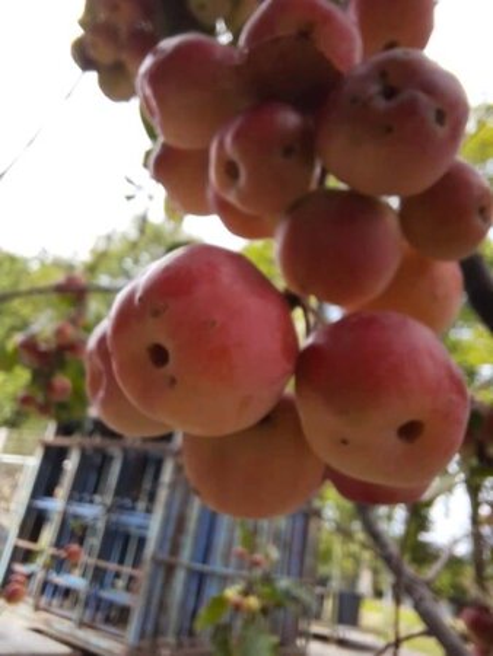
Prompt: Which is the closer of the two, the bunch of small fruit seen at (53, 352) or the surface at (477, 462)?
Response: the surface at (477, 462)

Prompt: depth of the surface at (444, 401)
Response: 35.5 cm

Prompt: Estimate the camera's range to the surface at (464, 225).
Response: 37.9 cm

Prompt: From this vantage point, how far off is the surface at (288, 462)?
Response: 37.1 cm

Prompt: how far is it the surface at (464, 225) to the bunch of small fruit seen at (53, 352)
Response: 60.6 cm

